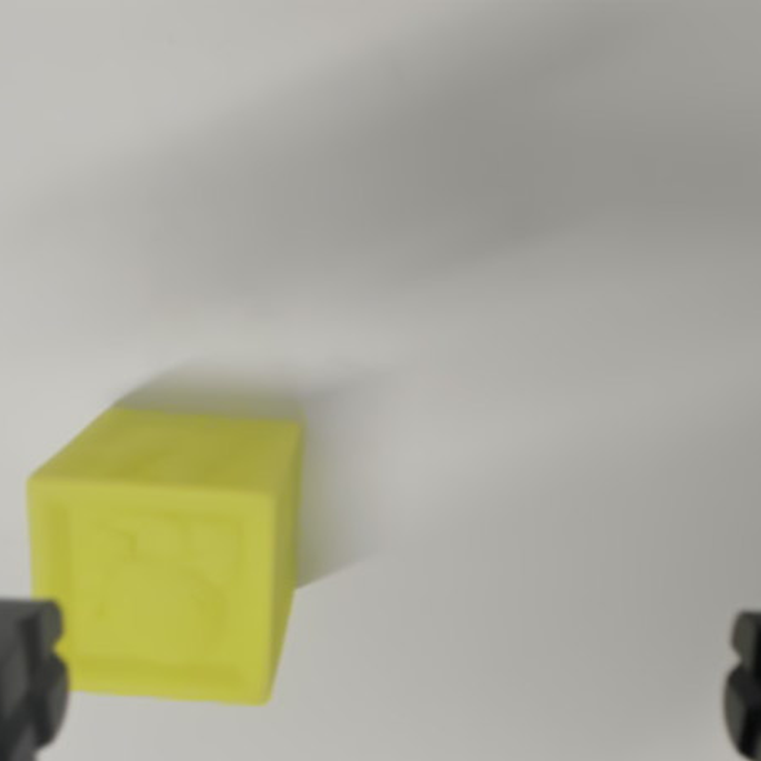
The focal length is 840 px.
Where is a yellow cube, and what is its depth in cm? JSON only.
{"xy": [174, 561], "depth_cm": 19.2}
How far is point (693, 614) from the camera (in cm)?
24.5
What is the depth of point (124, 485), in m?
0.188
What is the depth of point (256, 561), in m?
0.190
